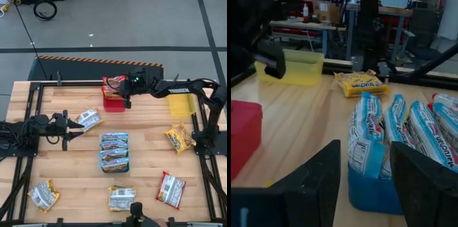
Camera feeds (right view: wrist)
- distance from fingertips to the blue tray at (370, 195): 14.4 centimetres.
